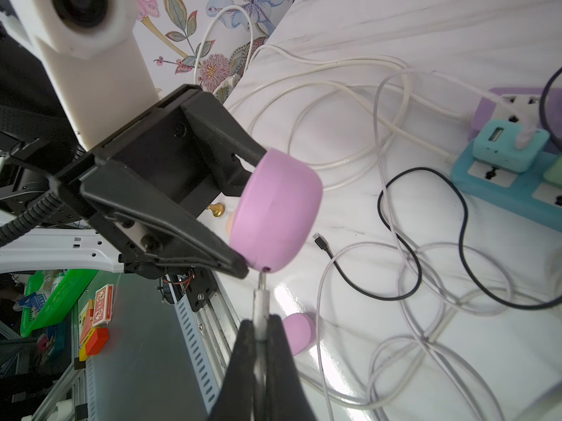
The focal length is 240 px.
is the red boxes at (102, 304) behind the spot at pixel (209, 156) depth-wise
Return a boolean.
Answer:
True
